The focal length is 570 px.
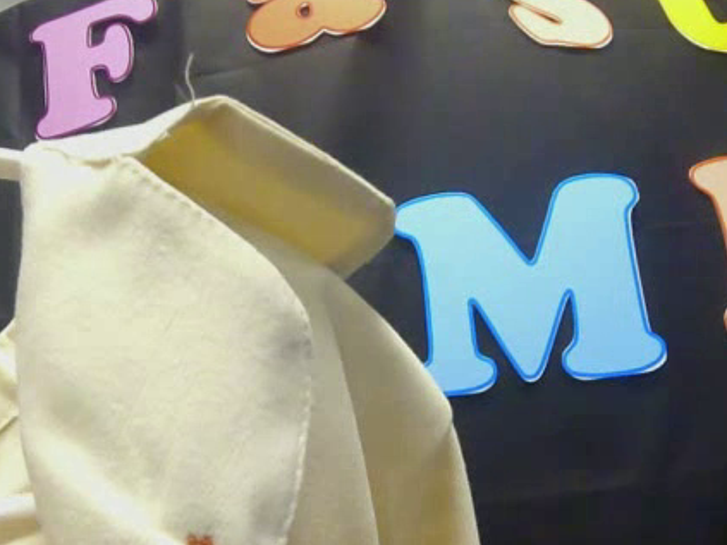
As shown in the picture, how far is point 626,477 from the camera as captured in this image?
63.3cm

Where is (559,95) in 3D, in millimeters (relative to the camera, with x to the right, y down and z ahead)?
(293, -293, 718)

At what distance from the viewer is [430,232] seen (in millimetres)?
704

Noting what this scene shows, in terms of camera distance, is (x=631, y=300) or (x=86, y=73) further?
(x=86, y=73)

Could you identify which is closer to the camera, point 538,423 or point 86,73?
point 538,423

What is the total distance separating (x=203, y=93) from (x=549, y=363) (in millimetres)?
657

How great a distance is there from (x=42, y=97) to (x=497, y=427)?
3.168 ft

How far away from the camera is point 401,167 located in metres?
0.724

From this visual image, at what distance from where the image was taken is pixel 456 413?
666mm

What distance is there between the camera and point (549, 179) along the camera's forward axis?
699 mm

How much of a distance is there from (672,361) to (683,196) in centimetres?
25.3

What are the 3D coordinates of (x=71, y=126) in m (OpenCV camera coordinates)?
(-0.474, -0.304, 0.810)

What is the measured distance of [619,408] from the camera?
64.5 cm

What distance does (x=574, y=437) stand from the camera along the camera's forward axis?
0.647 m

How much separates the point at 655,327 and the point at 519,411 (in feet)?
0.745

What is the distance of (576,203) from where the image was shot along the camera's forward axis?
687mm
